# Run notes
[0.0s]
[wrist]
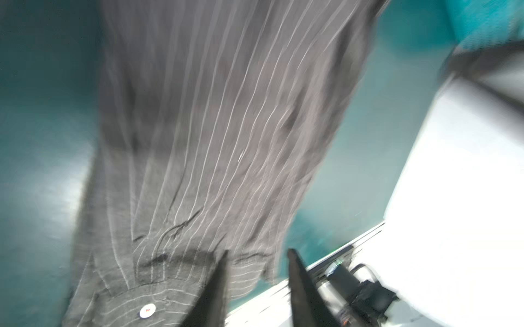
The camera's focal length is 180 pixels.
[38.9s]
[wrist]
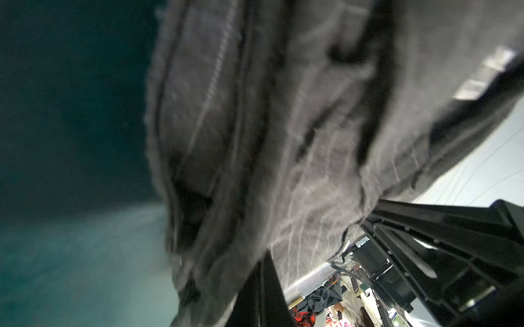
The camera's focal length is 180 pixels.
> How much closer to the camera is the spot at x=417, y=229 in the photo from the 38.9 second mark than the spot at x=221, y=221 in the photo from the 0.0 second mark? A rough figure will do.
6 cm.
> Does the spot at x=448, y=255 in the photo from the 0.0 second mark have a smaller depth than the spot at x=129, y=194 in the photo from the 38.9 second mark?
No.
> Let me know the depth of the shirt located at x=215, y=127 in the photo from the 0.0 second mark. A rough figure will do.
15 cm.
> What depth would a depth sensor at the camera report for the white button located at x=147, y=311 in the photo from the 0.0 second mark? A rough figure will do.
16 cm.
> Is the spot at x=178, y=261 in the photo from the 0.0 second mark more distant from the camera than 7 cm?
Yes.
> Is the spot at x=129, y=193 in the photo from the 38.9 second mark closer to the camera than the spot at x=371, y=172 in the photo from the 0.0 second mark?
Yes.
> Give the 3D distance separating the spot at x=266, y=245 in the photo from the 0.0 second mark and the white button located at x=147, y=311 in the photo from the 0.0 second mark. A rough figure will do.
14 cm.
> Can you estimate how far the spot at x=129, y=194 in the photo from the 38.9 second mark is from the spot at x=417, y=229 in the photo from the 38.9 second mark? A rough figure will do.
17 cm.
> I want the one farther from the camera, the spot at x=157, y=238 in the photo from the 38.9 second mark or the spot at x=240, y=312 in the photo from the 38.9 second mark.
The spot at x=157, y=238 in the photo from the 38.9 second mark.
